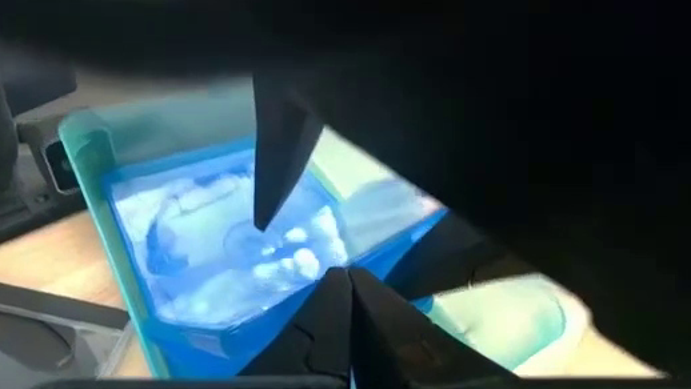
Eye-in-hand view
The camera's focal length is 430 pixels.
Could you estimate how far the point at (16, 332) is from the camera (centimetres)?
20.9 centimetres, roughly.
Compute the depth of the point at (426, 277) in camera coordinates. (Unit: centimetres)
It's roughly 12.2 centimetres from the lens.
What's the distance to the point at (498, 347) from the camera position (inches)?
Approximately 10.0 inches.
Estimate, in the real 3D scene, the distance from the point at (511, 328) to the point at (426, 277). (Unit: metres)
Roughly 0.171 metres in a straight line.
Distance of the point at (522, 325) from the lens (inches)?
I'd say 10.5 inches.
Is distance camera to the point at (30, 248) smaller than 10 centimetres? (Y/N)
N
